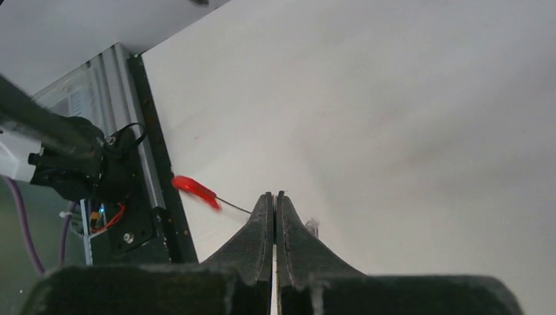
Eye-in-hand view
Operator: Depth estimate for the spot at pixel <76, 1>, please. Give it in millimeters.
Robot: 564
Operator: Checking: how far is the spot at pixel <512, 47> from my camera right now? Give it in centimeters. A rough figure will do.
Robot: 41
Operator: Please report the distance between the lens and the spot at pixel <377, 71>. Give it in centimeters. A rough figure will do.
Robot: 45
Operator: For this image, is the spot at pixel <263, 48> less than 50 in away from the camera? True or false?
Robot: true
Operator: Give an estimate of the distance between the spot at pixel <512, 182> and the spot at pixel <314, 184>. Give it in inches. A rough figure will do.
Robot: 8
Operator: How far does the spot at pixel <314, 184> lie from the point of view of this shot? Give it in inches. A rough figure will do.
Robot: 16
